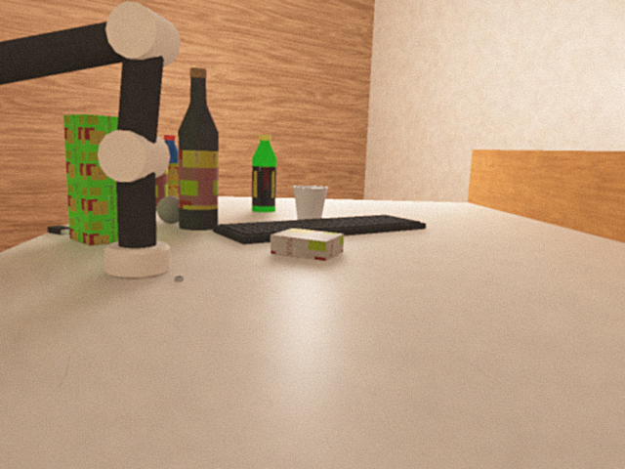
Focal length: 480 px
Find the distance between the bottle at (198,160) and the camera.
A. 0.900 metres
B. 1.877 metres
A
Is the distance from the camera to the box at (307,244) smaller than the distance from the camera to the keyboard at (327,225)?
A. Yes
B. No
A
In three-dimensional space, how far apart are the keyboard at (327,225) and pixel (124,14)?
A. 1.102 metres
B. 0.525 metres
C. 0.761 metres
B
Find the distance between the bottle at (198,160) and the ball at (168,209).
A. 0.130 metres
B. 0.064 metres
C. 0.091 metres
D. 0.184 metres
A
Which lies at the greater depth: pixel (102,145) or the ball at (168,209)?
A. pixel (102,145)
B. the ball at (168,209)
B
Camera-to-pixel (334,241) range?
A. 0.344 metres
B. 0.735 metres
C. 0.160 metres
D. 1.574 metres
B
